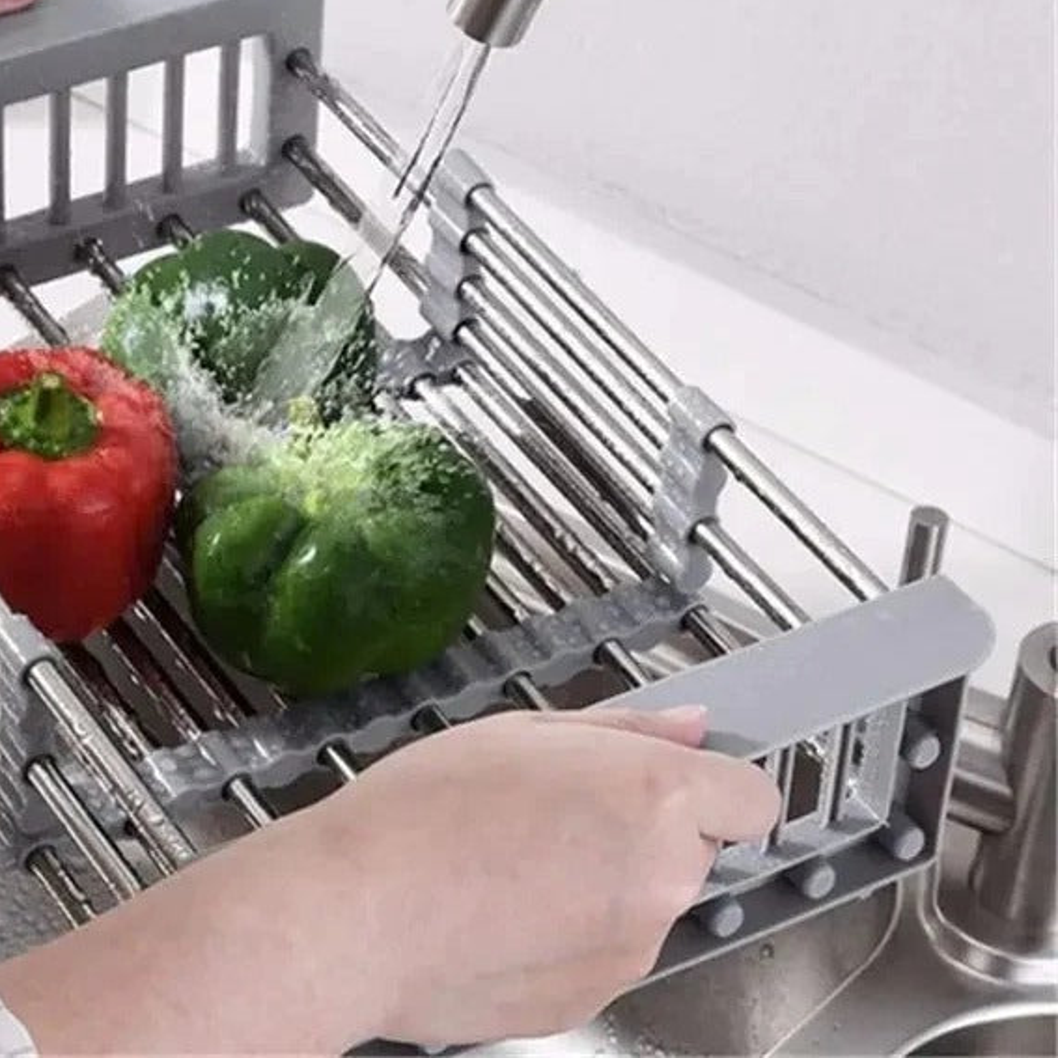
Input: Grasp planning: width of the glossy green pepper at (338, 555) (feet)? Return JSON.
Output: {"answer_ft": 0.3}
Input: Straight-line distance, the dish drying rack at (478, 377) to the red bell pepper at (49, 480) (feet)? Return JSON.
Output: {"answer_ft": 0.5}
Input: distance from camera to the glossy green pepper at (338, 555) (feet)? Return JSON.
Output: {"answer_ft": 4.0}
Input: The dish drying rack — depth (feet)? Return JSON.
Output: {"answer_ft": 4.4}
